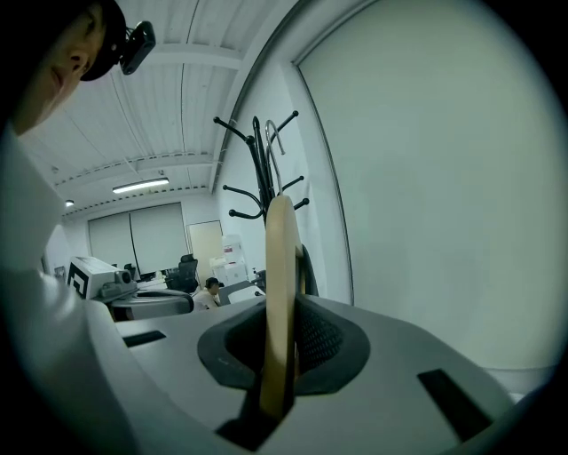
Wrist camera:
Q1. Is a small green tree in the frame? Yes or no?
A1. no

